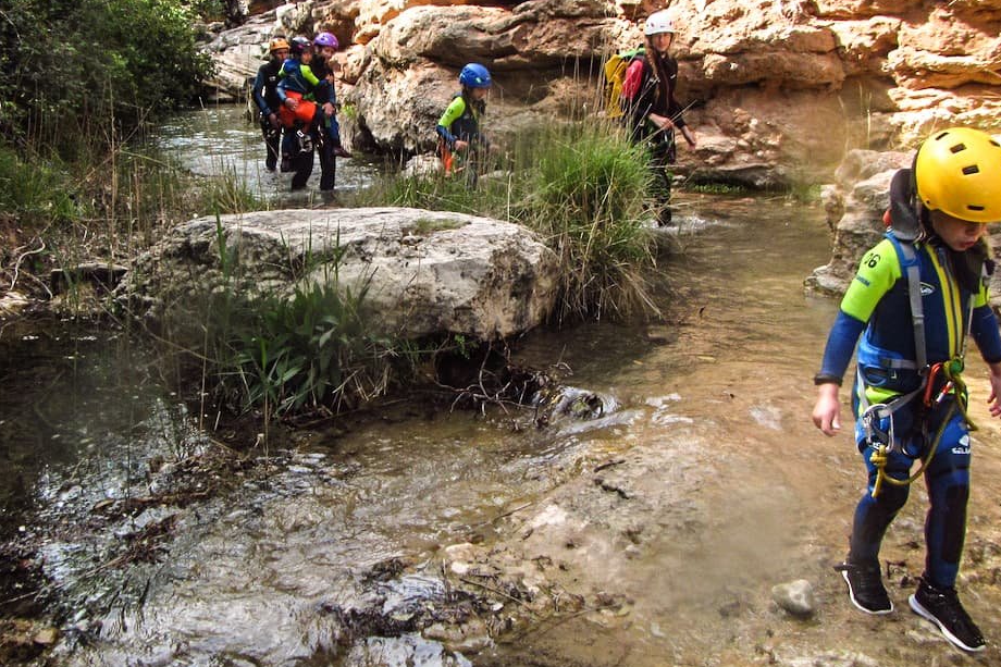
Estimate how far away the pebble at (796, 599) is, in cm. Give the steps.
Edge pixels: (771, 598), (814, 598)
True size ≈ 12.8 cm
Apparent size = 814 - 771 = 43 px
Focal length ≈ 780 px
Depth = focal length × true size / apparent size = 780 × 12.8 / 43 = 232.2 cm
